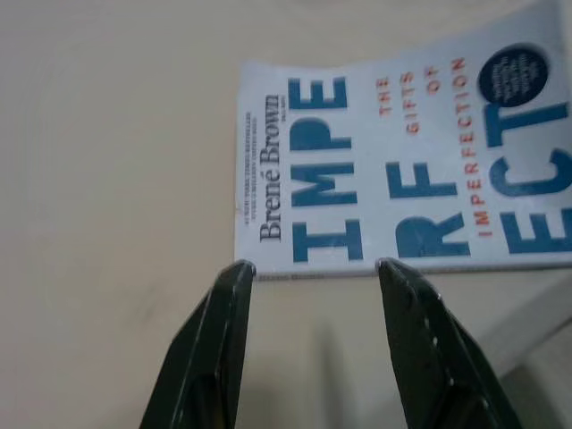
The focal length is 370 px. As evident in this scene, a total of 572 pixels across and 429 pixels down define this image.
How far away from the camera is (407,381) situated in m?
0.085

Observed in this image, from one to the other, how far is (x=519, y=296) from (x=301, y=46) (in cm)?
26.9

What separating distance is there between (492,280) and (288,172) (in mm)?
132

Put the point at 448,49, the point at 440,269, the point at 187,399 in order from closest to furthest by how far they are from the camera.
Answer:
the point at 187,399 < the point at 440,269 < the point at 448,49

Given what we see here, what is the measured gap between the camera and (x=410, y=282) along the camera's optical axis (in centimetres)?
8.7

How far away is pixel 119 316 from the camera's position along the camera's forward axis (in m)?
0.207

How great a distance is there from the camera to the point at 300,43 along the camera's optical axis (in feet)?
1.114

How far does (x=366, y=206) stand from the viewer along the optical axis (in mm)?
215

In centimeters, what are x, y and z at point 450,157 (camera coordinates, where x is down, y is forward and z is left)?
(-3.6, 22.1, -9.9)

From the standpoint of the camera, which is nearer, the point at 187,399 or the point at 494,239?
the point at 187,399

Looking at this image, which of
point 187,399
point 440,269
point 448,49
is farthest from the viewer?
point 448,49

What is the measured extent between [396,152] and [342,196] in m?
0.045

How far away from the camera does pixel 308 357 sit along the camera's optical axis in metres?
0.190

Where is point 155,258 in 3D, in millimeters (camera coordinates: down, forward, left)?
(26, 226, 81)

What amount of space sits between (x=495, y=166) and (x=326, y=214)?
0.104 m

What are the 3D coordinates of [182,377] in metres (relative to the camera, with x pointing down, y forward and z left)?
(0.028, 0.065, 0.018)

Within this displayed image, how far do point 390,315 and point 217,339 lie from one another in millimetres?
50

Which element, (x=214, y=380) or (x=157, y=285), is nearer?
(x=214, y=380)

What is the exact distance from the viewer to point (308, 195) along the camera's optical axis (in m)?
0.221

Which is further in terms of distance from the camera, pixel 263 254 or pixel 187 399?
pixel 263 254

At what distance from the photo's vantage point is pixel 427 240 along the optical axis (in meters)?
0.204

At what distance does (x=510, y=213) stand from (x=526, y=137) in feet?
0.158

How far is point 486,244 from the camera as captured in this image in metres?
0.200
